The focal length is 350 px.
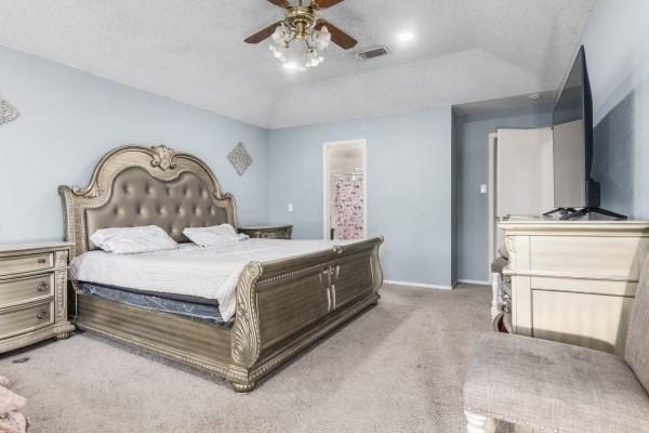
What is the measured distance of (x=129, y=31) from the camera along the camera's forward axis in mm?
3094

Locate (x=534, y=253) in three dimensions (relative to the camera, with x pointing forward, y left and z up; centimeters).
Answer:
(163, -98, -17)

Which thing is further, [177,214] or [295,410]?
[177,214]

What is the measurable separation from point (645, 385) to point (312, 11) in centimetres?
242

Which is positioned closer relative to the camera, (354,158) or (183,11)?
(183,11)

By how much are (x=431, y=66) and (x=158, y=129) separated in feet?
10.5

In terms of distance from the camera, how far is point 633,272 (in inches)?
57.6

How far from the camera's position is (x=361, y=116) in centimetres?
504

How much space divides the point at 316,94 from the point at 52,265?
3.59m

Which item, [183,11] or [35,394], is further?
[183,11]

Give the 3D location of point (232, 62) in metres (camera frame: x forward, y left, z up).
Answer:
(3.86, 1.02, 1.70)

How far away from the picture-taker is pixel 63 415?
1800 millimetres

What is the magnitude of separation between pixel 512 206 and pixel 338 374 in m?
3.25

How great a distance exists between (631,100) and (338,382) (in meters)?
2.19

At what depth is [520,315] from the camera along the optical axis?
166 centimetres

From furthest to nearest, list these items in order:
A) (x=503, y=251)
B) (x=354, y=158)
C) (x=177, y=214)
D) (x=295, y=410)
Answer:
(x=354, y=158)
(x=177, y=214)
(x=503, y=251)
(x=295, y=410)

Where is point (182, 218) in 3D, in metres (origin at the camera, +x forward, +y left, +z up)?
(4.12, 1.68, -0.02)

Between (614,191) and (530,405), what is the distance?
1.61 m

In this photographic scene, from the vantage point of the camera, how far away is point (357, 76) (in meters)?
4.39

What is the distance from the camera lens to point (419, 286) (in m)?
4.72

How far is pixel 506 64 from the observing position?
3.73 meters

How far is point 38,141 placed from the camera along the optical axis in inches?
120

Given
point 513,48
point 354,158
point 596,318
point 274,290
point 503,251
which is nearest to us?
point 596,318
